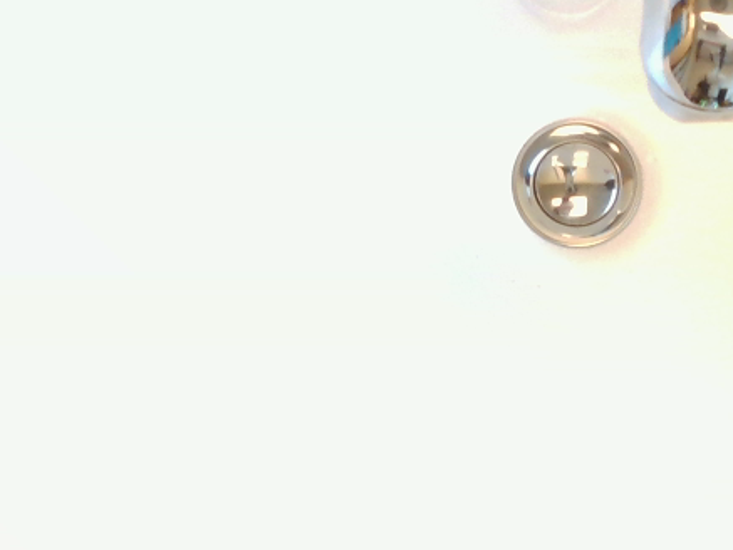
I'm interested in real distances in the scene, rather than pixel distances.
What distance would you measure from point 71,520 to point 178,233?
151 mm

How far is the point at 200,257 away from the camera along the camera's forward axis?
519 mm

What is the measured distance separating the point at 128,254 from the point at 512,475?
22.2 cm

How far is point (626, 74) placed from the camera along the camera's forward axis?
20.02 inches

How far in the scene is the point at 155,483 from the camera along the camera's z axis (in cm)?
51.3

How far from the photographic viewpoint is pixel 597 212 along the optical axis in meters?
0.501

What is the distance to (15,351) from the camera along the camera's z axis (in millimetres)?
523

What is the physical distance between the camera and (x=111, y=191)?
52.5 centimetres

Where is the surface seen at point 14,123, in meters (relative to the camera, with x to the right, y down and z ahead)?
(-0.179, -0.078, 0.530)

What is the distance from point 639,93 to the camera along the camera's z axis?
0.507m

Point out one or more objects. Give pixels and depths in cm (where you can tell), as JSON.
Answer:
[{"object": "spout", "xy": [713, 12]}, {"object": "drain", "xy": [581, 181], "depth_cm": 50.1}]

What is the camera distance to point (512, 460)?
19.71 inches

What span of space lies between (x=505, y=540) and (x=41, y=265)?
10.61 inches

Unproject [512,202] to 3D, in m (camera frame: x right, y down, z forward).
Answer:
(0.073, -0.037, 0.508)

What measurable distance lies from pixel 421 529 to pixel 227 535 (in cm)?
9.6
